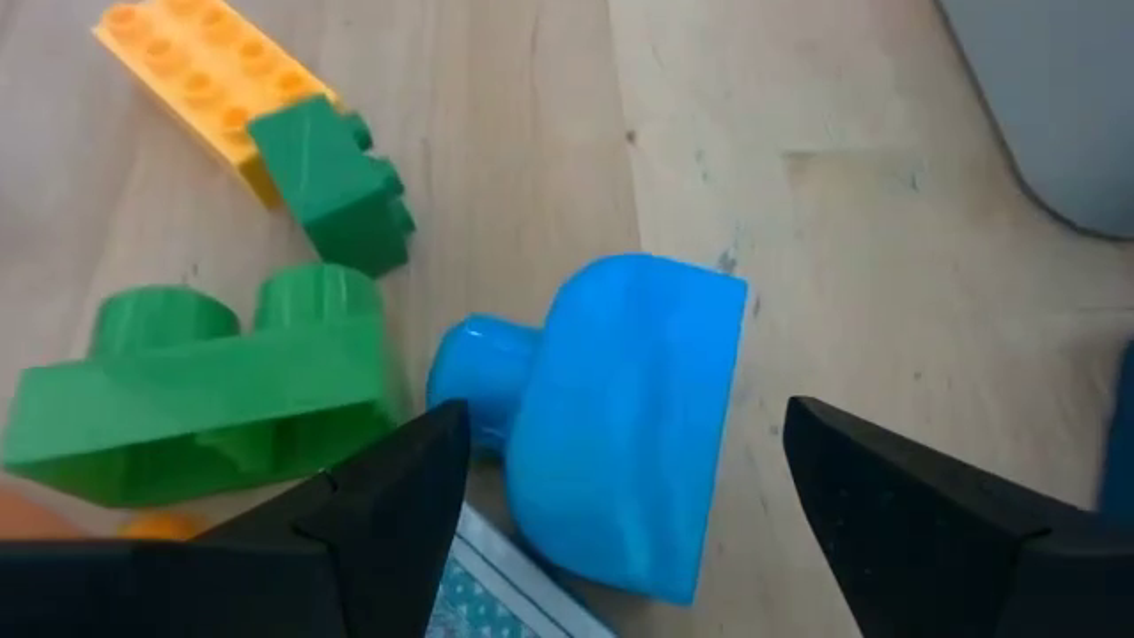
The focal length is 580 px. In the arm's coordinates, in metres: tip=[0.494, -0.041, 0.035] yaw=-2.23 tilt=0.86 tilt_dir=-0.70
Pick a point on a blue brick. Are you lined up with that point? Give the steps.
Blue brick: pixel (622, 435)
Spot straight below the gripper: (625, 418)
Gap right in the picture: about -0.001 m
Gap up in the picture: about -0.005 m
Picture right, in the arm's axes = (cos(yaw), sin(yaw)) = (cos(-2.23), sin(-2.23)) = (-0.612, -0.790)
Picture up, in the arm's axes = (-sin(yaw), cos(yaw)) = (0.790, -0.612)
Move = gap right * picture right + gap up * picture up = -0.001 * (-0.612, -0.790) + (-0.005) * (0.790, -0.612) = (-0.003, 0.004) m
Goal = tip + move = (0.494, -0.041) + (-0.003, 0.004) = (0.491, -0.037) m
Distance to move = sqrt((-0.003)^2 + 0.004^2) = 0.005 m
Lined up (within 0.02 m)? 0.005 < 0.02, so yes
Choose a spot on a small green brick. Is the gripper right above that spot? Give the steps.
Small green brick: pixel (339, 186)
Spot straight below the gripper: (625, 418)
Gap right in the picture: about -0.060 m
Gap up in the picture: about 0.047 m
Picture right, in the arm's axes = (cos(yaw), sin(yaw)) = (cos(-2.23), sin(-2.23)) = (-0.612, -0.790)
Picture up, in the arm's axes = (-sin(yaw), cos(yaw)) = (0.790, -0.612)
Move = gap right * picture right + gap up * picture up = -0.060 * (-0.612, -0.790) + 0.047 * (0.790, -0.612) = (0.074, 0.019) m
Goal = tip + move = (0.494, -0.041) + (0.074, 0.019) = (0.568, -0.022) m
Distance to move = sqrt(0.074^2 + 0.019^2) = 0.076 m
Lined up (within 0.02 m)? 0.076 >= 0.02, so no
